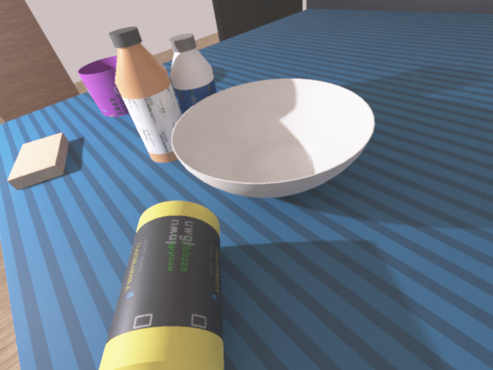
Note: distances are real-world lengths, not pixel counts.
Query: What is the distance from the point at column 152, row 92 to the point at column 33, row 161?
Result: 0.224 m
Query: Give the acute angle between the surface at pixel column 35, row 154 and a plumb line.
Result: 90 deg
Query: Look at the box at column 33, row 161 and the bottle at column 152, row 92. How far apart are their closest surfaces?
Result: 0.125 m
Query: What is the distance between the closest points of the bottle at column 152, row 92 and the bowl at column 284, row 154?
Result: 0.028 m
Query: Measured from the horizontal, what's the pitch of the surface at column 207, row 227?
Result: 58 deg
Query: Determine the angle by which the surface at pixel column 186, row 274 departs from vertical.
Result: 57 deg
